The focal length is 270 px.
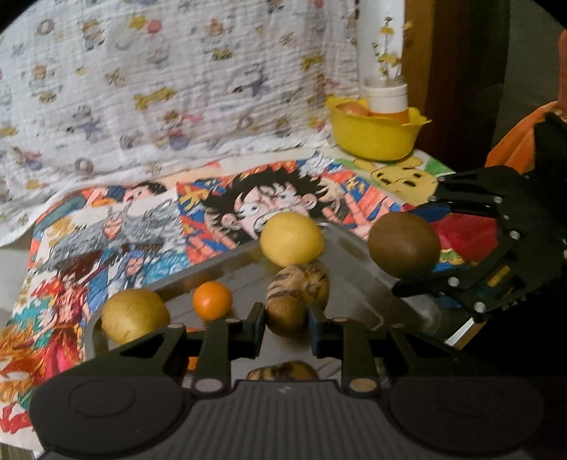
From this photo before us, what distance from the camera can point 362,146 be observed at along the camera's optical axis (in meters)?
0.46

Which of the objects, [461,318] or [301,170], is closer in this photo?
[461,318]

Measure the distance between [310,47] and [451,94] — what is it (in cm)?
34.3

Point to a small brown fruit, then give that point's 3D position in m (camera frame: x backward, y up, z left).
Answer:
[286,315], at (-0.150, -0.041, 0.000)

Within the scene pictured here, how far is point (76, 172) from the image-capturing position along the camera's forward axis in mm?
345

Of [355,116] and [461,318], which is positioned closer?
[461,318]

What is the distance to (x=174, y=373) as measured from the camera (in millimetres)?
71

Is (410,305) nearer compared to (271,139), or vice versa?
(410,305)

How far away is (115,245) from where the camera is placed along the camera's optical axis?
11.80 inches

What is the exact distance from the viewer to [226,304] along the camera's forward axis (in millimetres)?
216

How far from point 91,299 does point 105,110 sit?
30.9 cm

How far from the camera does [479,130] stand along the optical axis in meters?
0.52

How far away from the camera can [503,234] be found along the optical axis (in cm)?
14.9

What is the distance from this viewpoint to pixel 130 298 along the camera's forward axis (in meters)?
0.18

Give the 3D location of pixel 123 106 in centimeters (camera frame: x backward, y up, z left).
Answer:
(-32.7, 23.1, 26.9)

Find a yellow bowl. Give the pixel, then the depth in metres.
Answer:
(375, 136), 0.424 metres

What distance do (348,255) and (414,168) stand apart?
302mm

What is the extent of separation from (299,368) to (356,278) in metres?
0.14

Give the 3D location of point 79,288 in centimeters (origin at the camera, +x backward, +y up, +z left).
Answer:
(-23.0, -5.0, 23.8)
